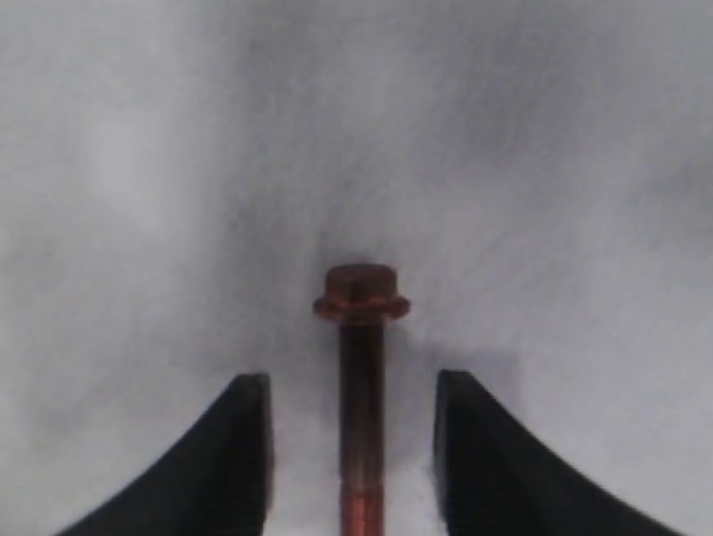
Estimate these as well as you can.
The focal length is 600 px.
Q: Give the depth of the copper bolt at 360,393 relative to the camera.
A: 13.5 centimetres
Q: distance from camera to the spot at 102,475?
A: 14.5 centimetres
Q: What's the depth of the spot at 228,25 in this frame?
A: 13.8 centimetres
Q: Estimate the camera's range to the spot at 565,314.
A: 15.1 centimetres
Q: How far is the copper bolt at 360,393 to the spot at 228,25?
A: 8.9 centimetres
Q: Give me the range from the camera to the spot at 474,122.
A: 14.5 centimetres
